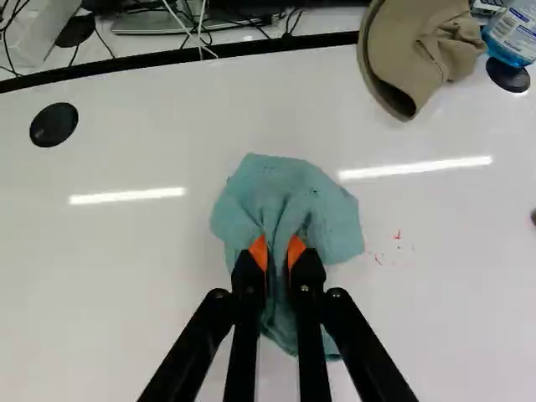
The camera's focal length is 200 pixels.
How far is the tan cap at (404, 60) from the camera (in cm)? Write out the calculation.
Real size: about 18.7 cm
Opposite edges: (358, 60), (475, 60)
Size in pixels = 475 - 358 = 117 px
Distance from the camera = focal length * real size / size in pixels = 200 * 18.7 / 117 = 32.0 cm
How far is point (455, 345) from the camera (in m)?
0.248
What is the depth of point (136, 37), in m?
0.368
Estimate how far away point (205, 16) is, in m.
0.361
